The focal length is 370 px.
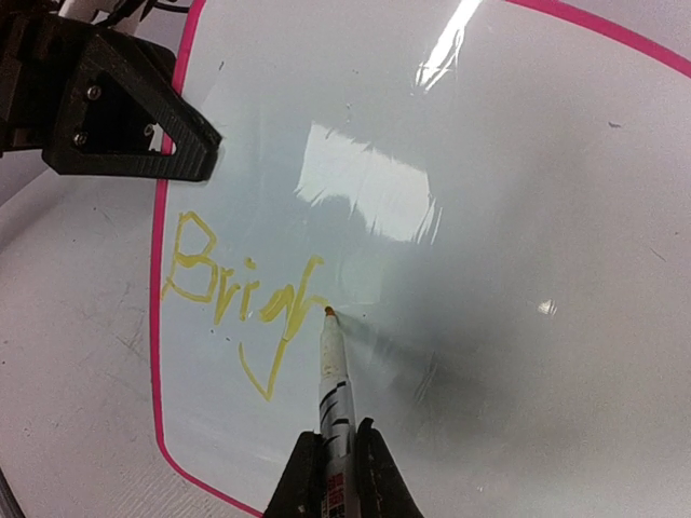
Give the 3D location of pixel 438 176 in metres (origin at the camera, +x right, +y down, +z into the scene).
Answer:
(0.032, -0.027, 0.113)

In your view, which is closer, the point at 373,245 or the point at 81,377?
the point at 373,245

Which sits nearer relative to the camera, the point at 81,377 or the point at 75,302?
the point at 81,377

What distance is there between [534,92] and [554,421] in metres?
0.12

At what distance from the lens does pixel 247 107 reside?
0.413ft

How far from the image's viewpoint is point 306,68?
11.6 centimetres

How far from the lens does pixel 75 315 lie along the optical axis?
29.6 cm

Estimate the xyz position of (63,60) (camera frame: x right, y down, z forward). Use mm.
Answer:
(-116, -84, 111)

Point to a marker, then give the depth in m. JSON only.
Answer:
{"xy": [334, 378], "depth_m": 0.107}

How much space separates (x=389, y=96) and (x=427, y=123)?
0.59 inches

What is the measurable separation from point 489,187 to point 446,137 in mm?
21

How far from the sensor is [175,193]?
0.14 metres

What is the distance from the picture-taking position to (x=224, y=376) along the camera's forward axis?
161 millimetres

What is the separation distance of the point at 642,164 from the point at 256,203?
5.39 inches

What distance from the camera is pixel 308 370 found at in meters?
0.15

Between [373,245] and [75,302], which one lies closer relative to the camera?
[373,245]

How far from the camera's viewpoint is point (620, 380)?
10.7cm

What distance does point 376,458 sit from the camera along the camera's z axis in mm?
74
